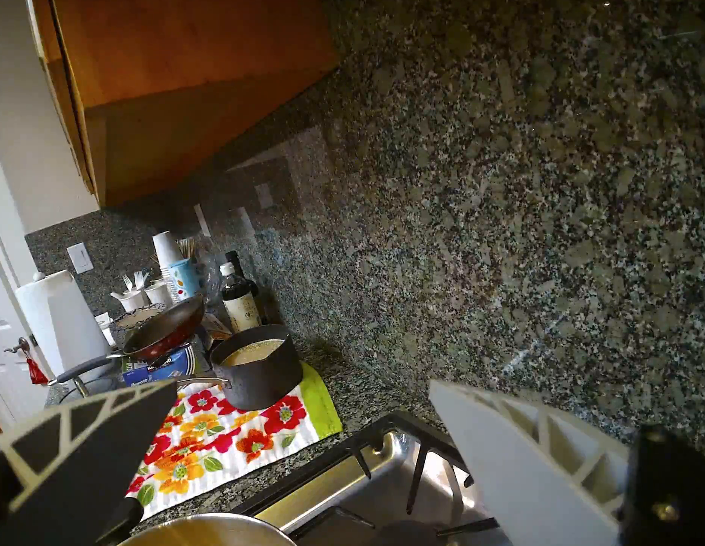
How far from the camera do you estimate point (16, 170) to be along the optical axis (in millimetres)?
1140

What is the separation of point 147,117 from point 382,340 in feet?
1.428

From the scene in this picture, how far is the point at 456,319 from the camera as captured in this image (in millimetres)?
422

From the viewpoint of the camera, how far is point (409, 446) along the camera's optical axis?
437 mm

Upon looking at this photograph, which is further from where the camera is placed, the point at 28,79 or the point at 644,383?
the point at 28,79

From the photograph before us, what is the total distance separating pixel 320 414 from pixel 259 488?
145 mm

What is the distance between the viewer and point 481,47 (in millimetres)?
285

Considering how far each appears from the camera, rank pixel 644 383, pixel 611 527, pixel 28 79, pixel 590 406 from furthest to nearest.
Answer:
pixel 28 79 > pixel 590 406 > pixel 644 383 > pixel 611 527

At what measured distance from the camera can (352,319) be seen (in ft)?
2.012

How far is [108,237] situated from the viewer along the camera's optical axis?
135.4 cm

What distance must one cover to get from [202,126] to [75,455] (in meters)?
0.559

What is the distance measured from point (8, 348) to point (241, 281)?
4.952 feet

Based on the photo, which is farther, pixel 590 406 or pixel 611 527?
pixel 590 406

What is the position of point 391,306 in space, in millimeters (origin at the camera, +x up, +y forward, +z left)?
(-46, 511, -55)

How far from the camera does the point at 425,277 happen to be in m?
0.438

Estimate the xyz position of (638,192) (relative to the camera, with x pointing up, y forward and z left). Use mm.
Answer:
(55, 238, -194)

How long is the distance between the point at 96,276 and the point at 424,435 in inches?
57.35

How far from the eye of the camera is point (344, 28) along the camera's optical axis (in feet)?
1.271

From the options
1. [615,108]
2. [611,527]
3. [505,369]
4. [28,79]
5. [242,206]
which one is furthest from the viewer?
[28,79]

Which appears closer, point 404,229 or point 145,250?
point 404,229

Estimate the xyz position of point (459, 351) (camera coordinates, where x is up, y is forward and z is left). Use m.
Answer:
(-0.091, 0.437, -0.127)

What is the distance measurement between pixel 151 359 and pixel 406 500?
552 mm

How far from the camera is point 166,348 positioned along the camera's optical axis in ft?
2.236
